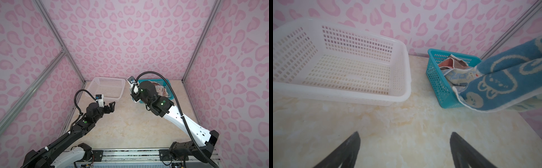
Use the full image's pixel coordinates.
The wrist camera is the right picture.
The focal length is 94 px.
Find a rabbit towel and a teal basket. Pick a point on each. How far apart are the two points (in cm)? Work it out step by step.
Rabbit towel: at (500, 81), depth ≈ 22.6 cm
Teal basket: at (435, 78), depth ≈ 38.1 cm
Difference across the image ≈ 10.4 cm
Depth difference = 38.1 - 22.6 = 15.5 cm
Distance = sqrt(difference across the image^2 + depth difference^2) = sqrt(10.4^2 + 15.5^2) = 18.7 cm
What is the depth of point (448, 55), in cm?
46.2
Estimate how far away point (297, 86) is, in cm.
17.3
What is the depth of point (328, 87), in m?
0.288
